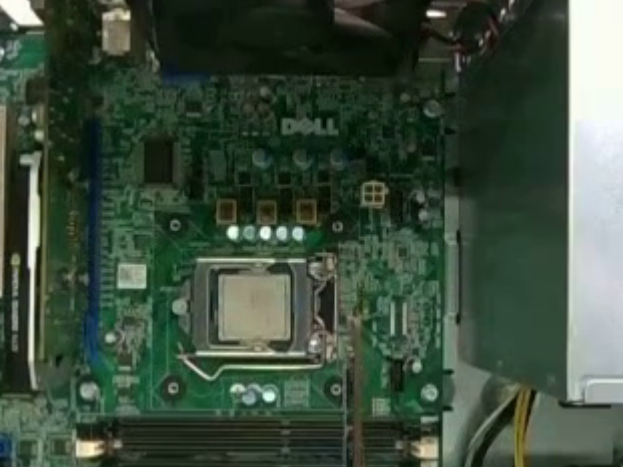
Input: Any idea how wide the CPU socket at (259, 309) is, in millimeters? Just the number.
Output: 45
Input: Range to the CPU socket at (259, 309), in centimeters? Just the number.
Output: 36.1
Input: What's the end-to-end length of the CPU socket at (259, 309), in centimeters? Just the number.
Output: 6.6
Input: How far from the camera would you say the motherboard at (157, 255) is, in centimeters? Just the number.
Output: 36.6
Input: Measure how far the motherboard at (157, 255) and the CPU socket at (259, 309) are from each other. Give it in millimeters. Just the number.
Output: 54
